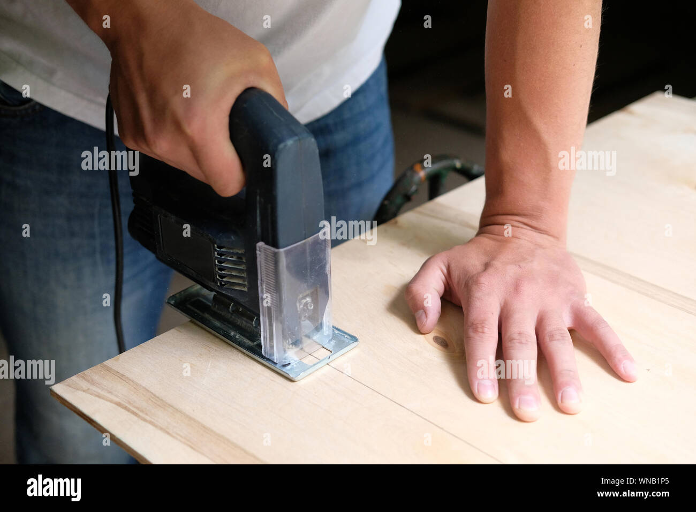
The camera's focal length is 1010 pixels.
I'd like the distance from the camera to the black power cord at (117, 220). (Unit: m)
About 0.81 meters.
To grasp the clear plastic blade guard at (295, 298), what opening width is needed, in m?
About 0.05 meters.
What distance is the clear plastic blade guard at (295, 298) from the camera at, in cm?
About 67 centimeters.
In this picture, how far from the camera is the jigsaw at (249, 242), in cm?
About 65 centimeters.
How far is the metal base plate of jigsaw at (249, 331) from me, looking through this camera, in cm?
About 71 centimeters.
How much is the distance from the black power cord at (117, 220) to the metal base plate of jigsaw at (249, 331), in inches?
About 7 inches.
